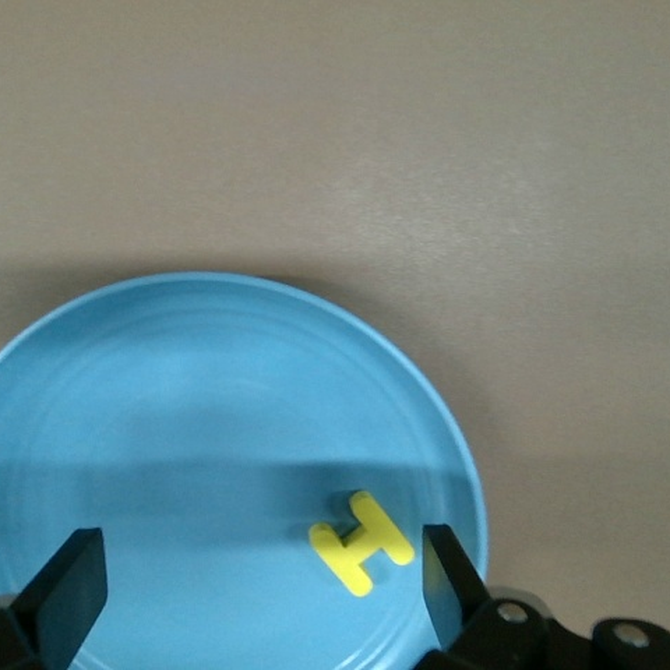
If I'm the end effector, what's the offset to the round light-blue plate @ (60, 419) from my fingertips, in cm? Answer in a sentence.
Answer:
To bring the fingertips to the round light-blue plate, the gripper must move 7.9 centimetres left, 2.4 centimetres up and 4.3 centimetres forward.
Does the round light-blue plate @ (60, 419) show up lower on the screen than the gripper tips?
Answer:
No.
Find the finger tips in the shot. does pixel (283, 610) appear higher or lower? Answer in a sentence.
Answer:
Pixel (283, 610) is lower in the shot.
